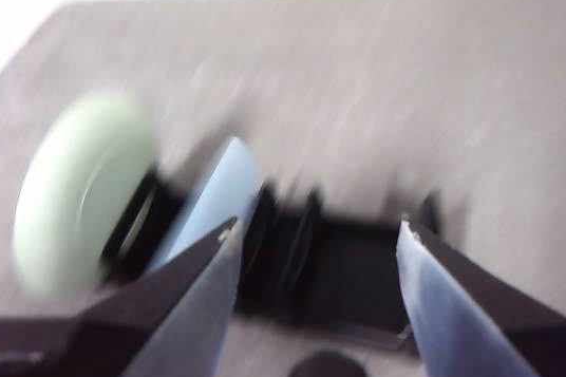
Q1. Measure the sideways offset of the rack at column 355, row 276 from the jaws.
1) left 0.033m
2) right 0.033m
A1. 2

Q2. Measure the sideways offset of the green plate at column 80, row 191 from the jaws.
1) right 0.203m
2) left 0.203m
A2. 2

Q3. Tell me whether the hand should shift up or down, as the wrist camera sees it, to point at the rack at column 355, row 276.
1) up
2) down
A3. 2

Q4. How far forward along the approach axis does the green plate at column 80, row 191 sit relative to the gripper's fingertips?
1) 0.436m
2) 0.247m
3) 1.364m
4) 0.772m
A4. 2

Q5. how far forward must the claw go to be level with the rack at column 355, row 276
1) 0.424m
2) 0.096m
3) 0.259m
4) 0.158m
A5. 3

